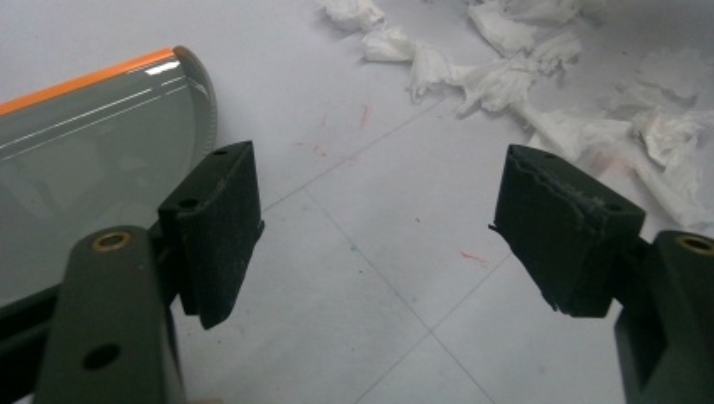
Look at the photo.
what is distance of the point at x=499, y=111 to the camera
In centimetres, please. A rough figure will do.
About 23 centimetres.
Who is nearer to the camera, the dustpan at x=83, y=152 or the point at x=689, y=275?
The point at x=689, y=275, it seems.
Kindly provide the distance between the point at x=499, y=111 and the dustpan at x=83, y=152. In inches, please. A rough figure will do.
About 9 inches apart.
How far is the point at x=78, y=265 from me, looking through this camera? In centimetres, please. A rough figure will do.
7 centimetres from the camera.
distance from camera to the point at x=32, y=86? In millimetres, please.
That's 211 millimetres.
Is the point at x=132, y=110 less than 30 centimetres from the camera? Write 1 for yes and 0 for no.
1
